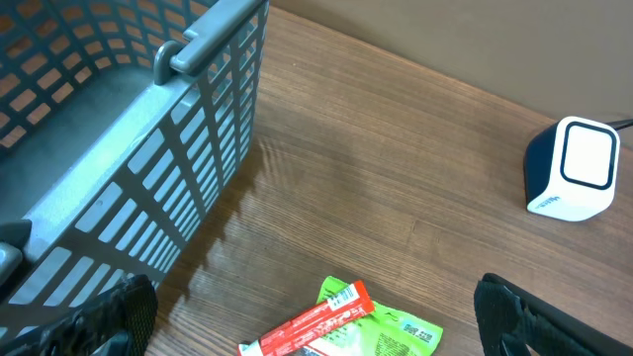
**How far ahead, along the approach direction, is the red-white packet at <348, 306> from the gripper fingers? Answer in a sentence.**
Along where the gripper points, the separation between its tips and the red-white packet at <348, 306> is 173 millimeters.

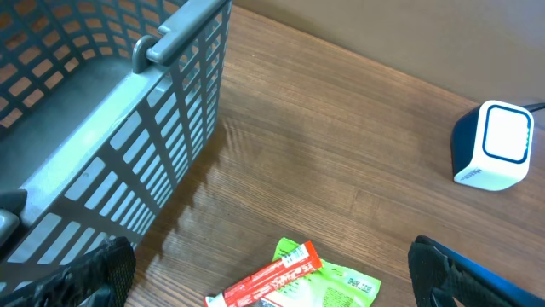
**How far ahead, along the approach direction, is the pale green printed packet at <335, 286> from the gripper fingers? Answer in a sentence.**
Along where the gripper points, the separation between its tips and the pale green printed packet at <335, 286> is 161 millimeters.

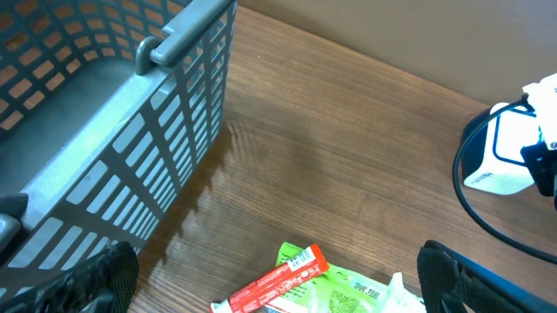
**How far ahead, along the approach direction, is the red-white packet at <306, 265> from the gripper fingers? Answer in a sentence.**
Along where the gripper points, the separation between its tips and the red-white packet at <306, 265> is 175 millimeters.

